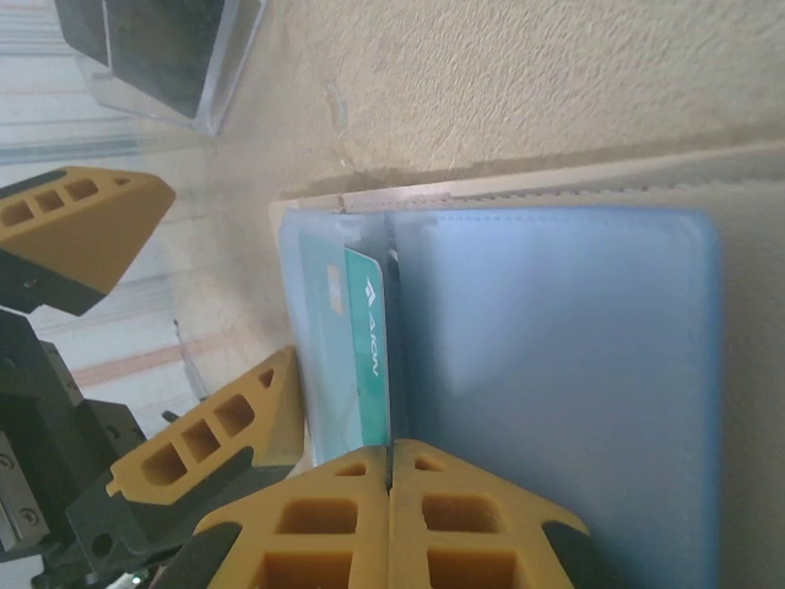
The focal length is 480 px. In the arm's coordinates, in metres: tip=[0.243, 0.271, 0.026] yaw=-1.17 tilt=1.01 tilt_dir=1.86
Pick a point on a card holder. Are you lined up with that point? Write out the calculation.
Card holder: pixel (552, 368)
Where the gripper would land, going straight down: (447, 442)
Gap right in the picture: about 0.024 m
Gap up in the picture: about 0.029 m
Picture right, in the arm's axes = (cos(yaw), sin(yaw)) = (cos(-1.17), sin(-1.17)) = (0.390, -0.921)
Picture up, in the arm's axes = (-sin(yaw), cos(yaw)) = (0.921, 0.390)
Move = gap right * picture right + gap up * picture up = 0.024 * (0.390, -0.921) + 0.029 * (0.921, 0.390) = (0.036, -0.011) m
Goal = tip + move = (0.243, 0.271) + (0.036, -0.011) = (0.279, 0.260) m
Distance to move = sqrt(0.036^2 + (-0.011)^2) = 0.038 m
Lined up (within 0.02 m)? 0.038 >= 0.02, so no
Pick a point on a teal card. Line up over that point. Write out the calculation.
Teal card: pixel (368, 356)
Where the gripper would land, going straight down: (447, 442)
Gap right in the picture: about -0.015 m
Gap up in the picture: about 0.015 m
Picture right, in the arm's axes = (cos(yaw), sin(yaw)) = (cos(-1.17), sin(-1.17)) = (0.390, -0.921)
Picture up, in the arm's axes = (-sin(yaw), cos(yaw)) = (0.921, 0.390)
Move = gap right * picture right + gap up * picture up = -0.015 * (0.390, -0.921) + 0.015 * (0.921, 0.390) = (0.008, 0.020) m
Goal = tip + move = (0.243, 0.271) + (0.008, 0.020) = (0.251, 0.291) m
Distance to move = sqrt(0.008^2 + 0.020^2) = 0.022 m
Lined up already (within 0.02 m)? 0.022 >= 0.02, so no
